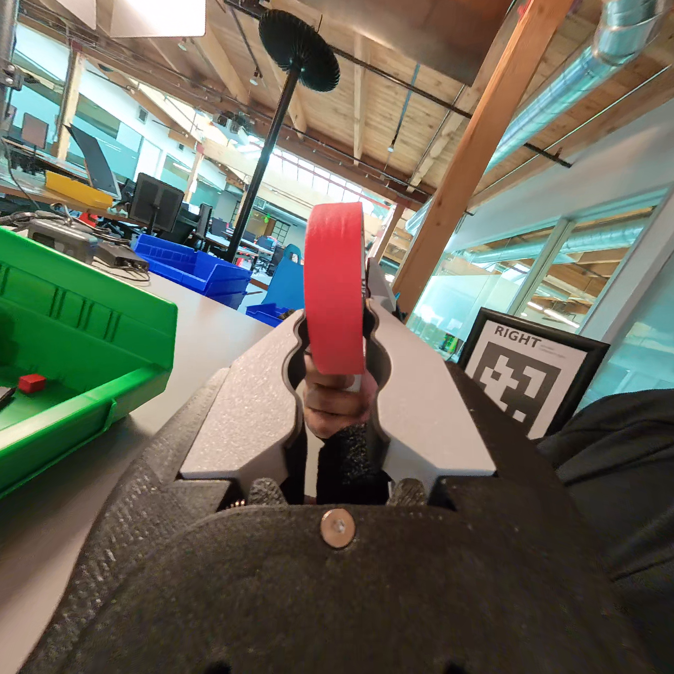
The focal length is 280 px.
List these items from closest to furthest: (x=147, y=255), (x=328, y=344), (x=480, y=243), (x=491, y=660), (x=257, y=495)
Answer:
(x=491, y=660)
(x=257, y=495)
(x=328, y=344)
(x=147, y=255)
(x=480, y=243)

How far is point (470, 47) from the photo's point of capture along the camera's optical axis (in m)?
1.76

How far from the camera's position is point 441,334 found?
4.60 metres

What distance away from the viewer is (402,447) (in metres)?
0.07

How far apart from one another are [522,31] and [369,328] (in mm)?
2225

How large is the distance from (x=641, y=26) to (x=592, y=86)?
1.178 feet

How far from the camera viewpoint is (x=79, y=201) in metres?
1.91

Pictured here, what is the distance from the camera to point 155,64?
15.898ft

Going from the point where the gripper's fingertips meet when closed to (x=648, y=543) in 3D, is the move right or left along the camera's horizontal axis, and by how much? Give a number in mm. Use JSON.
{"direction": "right", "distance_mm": 215}

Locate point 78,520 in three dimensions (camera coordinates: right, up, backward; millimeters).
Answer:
(-143, -102, -157)

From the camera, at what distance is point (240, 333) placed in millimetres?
547

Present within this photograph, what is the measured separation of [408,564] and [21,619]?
7.03 inches

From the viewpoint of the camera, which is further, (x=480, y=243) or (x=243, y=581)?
(x=480, y=243)

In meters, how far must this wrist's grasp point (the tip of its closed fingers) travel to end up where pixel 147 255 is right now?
0.82

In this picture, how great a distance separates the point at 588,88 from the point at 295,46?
1.71m

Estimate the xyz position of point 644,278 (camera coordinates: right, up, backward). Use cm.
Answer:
(185.9, 35.4, -171.1)

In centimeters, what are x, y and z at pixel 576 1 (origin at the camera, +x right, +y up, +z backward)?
(125.3, 175.0, -147.7)

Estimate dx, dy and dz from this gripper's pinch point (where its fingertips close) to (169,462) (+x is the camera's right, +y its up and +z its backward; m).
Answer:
(-0.039, -0.046, 0.087)

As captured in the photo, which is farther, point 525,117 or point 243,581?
point 525,117

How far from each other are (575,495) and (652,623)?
0.10 m

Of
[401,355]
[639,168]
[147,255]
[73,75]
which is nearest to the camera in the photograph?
[401,355]

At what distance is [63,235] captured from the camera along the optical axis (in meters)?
0.45

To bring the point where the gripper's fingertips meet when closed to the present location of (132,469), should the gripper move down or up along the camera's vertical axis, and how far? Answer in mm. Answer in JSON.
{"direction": "down", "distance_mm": 47}

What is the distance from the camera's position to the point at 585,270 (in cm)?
345.7

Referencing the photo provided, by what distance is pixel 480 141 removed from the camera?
155.1 cm

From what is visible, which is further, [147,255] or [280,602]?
[147,255]
